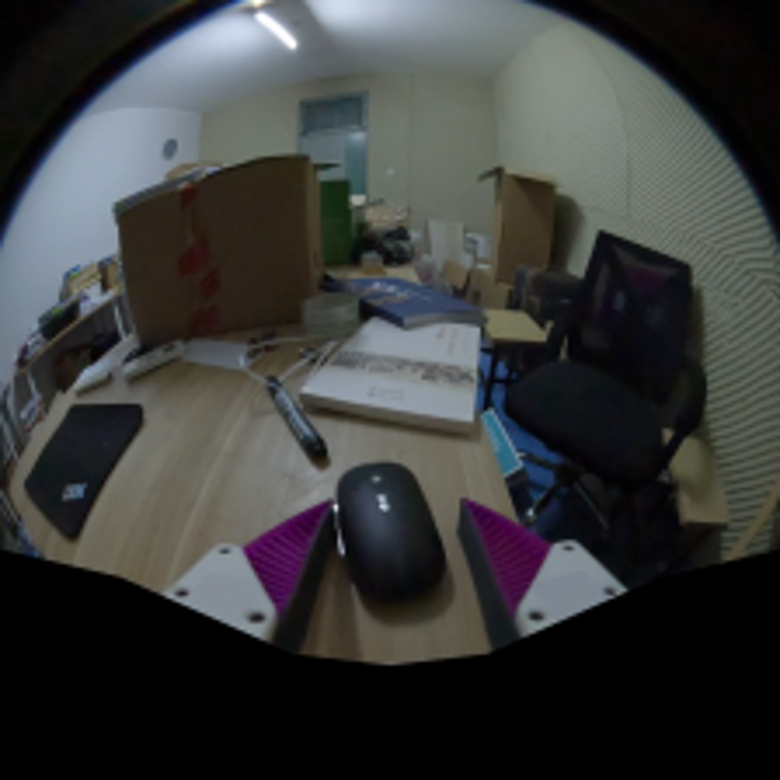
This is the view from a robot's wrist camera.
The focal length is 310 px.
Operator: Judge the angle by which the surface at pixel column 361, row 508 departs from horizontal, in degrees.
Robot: 24°.
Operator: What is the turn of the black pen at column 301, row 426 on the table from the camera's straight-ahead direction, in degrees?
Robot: 36°.
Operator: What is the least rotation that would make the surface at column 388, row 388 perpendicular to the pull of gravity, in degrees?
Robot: 2°.
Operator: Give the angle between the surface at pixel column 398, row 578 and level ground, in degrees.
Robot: 38°.
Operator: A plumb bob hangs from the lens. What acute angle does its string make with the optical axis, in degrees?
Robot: 56°.
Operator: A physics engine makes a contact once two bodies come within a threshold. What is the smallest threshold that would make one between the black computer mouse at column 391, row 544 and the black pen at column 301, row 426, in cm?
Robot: 5.6 cm.
